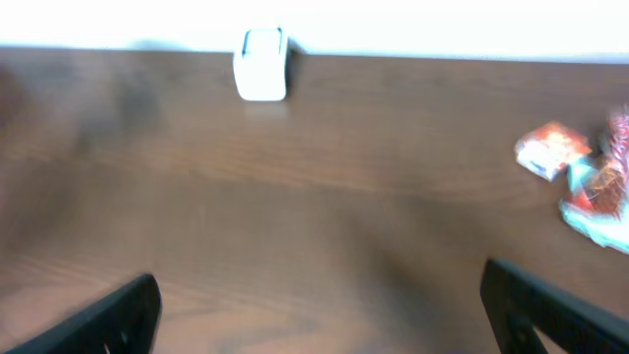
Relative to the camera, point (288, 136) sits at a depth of 52.5 centimeters.
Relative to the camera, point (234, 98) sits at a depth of 59.7 centimeters.
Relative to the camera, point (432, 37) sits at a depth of 60.8 centimeters.
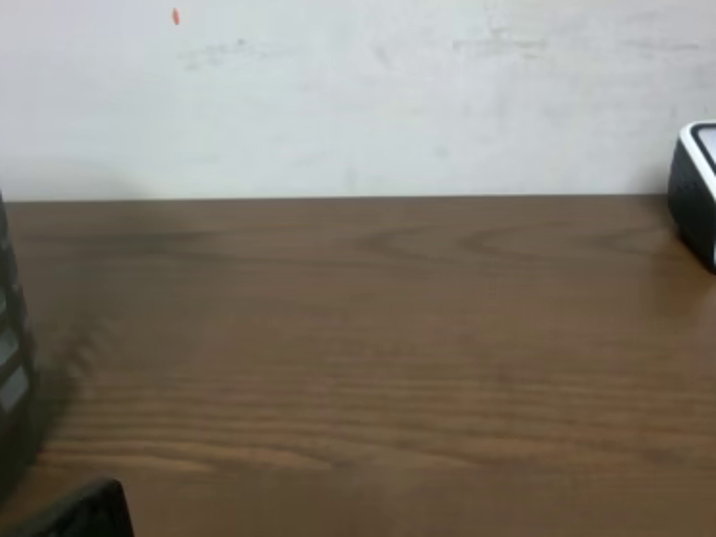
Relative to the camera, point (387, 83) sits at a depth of 56.6 centimeters.
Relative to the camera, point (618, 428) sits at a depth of 32.7 centimeters.
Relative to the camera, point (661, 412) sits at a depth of 33.4 centimeters.
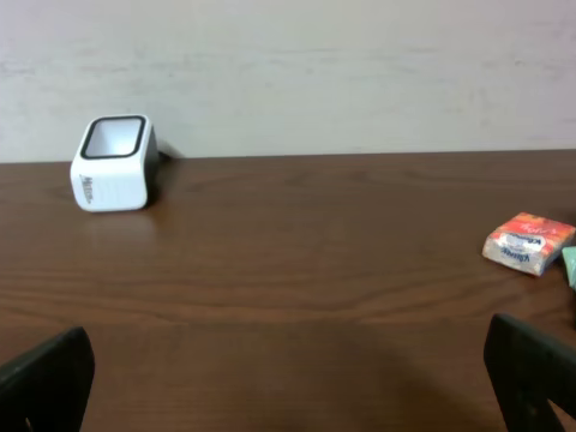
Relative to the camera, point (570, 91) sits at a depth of 57.6 centimeters.
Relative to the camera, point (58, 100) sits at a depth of 56.2 centimeters.
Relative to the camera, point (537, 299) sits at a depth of 33.6 centimeters.
